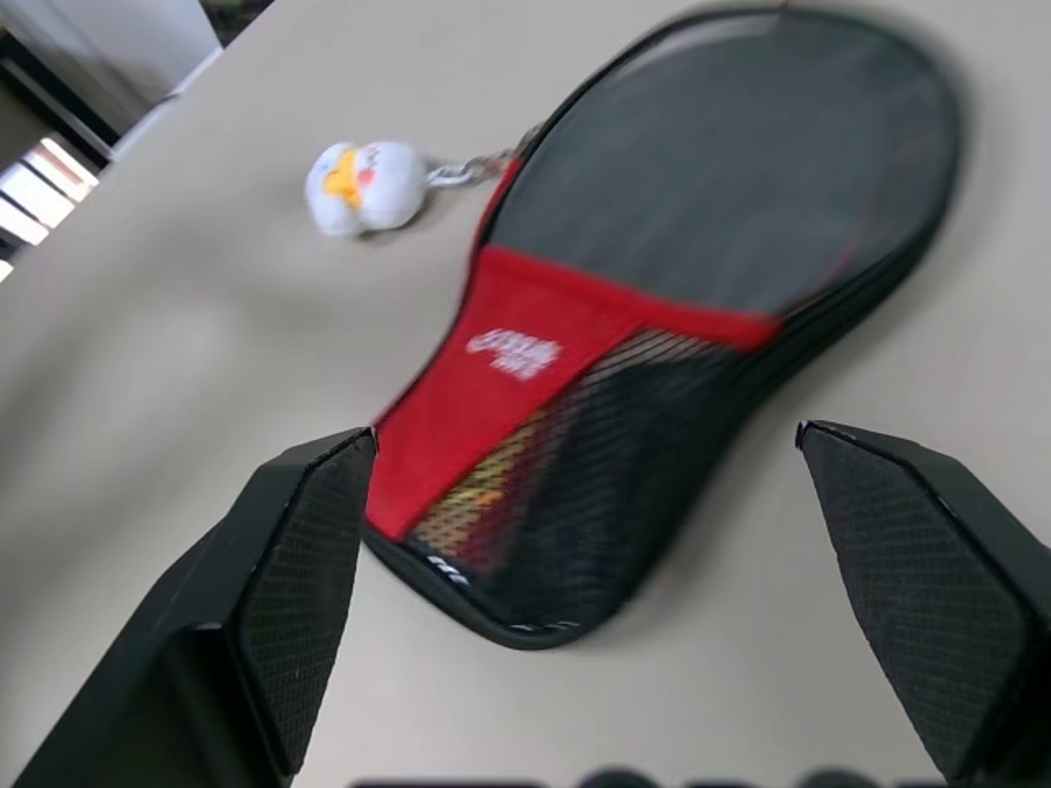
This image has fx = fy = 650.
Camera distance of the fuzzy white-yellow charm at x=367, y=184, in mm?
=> Roughly 321 mm
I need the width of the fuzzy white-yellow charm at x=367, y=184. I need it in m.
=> Roughly 0.041 m
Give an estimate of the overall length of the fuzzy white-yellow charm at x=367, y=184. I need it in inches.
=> Roughly 2.4 in
